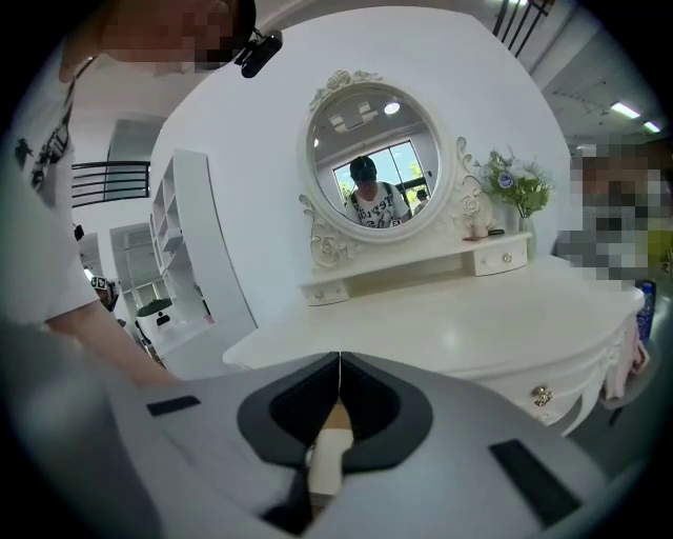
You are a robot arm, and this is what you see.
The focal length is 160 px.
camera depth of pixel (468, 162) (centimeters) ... 34.6
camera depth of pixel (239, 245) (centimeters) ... 84.4
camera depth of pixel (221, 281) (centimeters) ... 84.4
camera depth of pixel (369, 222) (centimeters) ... 55.3
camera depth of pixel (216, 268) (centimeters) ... 82.6
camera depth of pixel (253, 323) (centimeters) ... 98.2
